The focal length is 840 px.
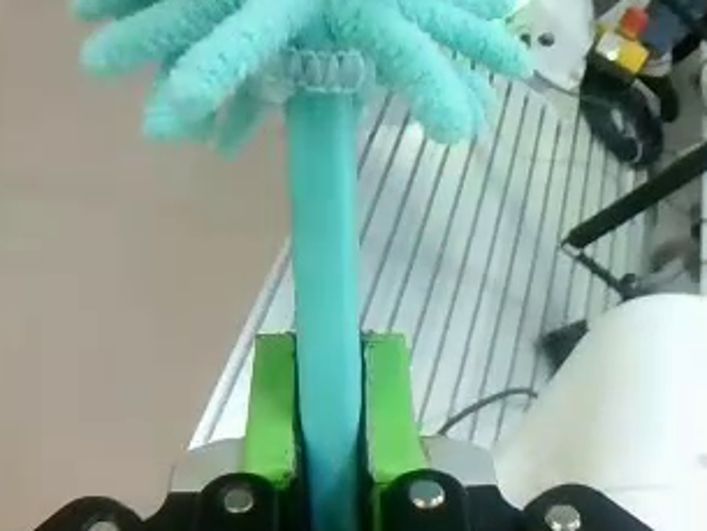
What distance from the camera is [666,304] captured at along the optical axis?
16.48 inches

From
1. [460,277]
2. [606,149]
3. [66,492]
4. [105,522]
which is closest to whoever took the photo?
[105,522]

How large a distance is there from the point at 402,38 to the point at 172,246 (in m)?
0.455

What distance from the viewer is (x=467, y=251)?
0.910 meters

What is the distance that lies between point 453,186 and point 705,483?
62.2 centimetres

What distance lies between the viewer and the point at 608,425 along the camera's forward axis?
0.378m

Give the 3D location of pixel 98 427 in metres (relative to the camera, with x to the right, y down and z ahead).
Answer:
(-0.147, 0.096, 0.470)

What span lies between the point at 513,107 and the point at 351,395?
97.8 cm

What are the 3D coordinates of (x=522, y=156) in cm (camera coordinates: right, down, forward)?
(21.2, -13.4, 103.3)

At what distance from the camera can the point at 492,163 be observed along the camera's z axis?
993 mm

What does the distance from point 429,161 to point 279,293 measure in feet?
1.278

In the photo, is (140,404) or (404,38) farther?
(140,404)

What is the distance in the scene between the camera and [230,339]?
54.3 cm

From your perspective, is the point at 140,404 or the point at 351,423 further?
the point at 140,404

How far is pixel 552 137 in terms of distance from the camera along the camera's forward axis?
3.545 ft

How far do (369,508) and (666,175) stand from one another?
68.8cm

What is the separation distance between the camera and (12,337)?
45.9 centimetres

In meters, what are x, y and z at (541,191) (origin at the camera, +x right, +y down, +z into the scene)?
(0.233, -0.090, 1.025)

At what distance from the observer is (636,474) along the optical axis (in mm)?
352

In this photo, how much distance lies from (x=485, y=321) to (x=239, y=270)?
15.10 inches

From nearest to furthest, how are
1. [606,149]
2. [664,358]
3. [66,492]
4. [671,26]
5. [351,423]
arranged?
[351,423]
[664,358]
[66,492]
[606,149]
[671,26]

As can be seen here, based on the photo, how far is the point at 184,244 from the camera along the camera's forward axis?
1.807 feet
